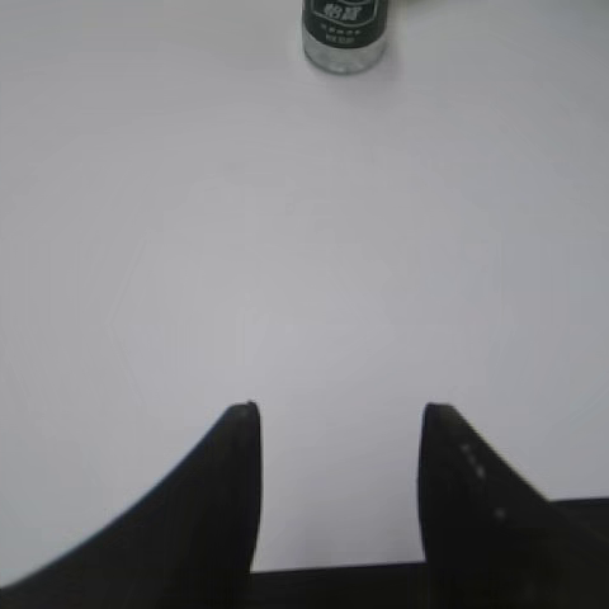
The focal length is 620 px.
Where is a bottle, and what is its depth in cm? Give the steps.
Location: (344, 31)
Edge pixels: (303, 36), (385, 36)
Apparent span = 385 - 303 = 82 px
Actual span ≈ 5.4 cm
Depth = focal length * actual span / apparent span = 620 * 5.4 / 82 = 40.8 cm
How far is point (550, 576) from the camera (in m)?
0.07
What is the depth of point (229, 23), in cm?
45.4
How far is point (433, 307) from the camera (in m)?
0.36
